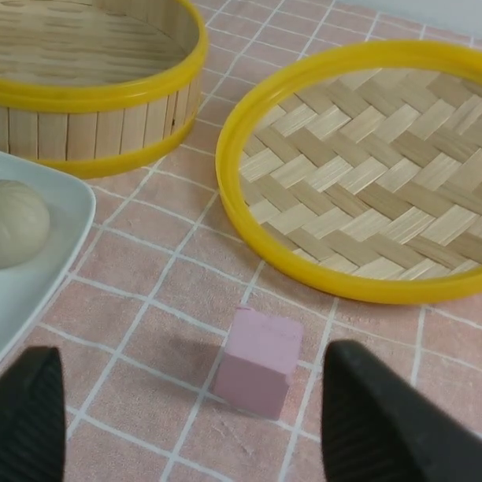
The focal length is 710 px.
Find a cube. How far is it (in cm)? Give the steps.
Position in the image: (258, 365)
Endpoints: (244, 409), (272, 316)
Apparent size = sqrt((272 - 244)**2 + (409 - 316)**2) = 97 px
Physical size ~ 4.7 cm
Depth = focal length * physical size / apparent size = 710 * 4.7 / 97 = 34.4 cm
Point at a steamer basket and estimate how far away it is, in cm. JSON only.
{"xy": [51, 43], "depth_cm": 56.7}
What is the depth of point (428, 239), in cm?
43.7
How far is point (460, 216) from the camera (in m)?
0.445
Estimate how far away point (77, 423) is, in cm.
33.3
